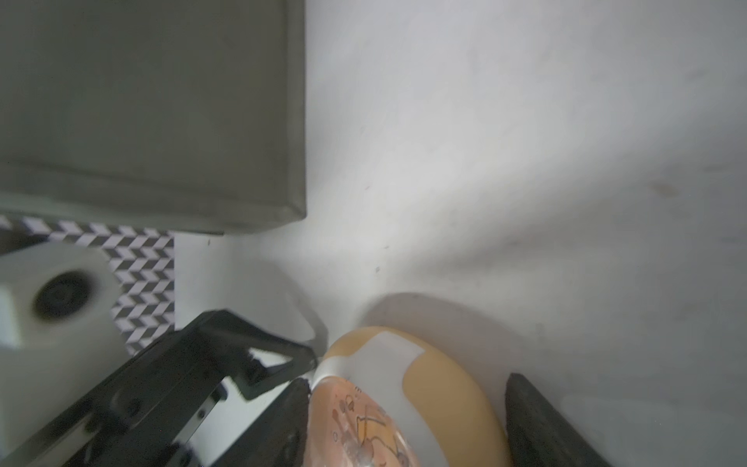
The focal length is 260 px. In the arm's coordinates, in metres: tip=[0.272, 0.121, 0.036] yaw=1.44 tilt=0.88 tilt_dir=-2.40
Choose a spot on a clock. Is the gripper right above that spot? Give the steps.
Clock: pixel (424, 388)
Spot straight below the gripper: (431, 362)
Offset right in the image ≈ 0.016 m (as if seen from straight overhead; perspective puts the point's pixel left of the landing spot)
Offset up in the image ≈ 0.005 m (as if seen from straight overhead; perspective puts the point's pixel below the landing spot)
Image right, in the arm's axes = (cos(yaw), sin(yaw)) = (cos(1.44), sin(1.44)) = (0.130, 0.991)
Image up, in the arm's axes = (-sin(yaw), cos(yaw)) = (-0.991, 0.130)
Move = offset right · image right + offset up · image up = 0.016 · (0.130, 0.991) + 0.005 · (-0.991, 0.130) = (-0.003, 0.017) m
Target = tip + move = (0.272, 0.121) + (-0.003, 0.017) = (0.269, 0.138) m
Distance to move = √((-0.003)² + 0.017²) = 0.017 m
Lined up (within 0.02 m)? 0.017 < 0.02, so yes
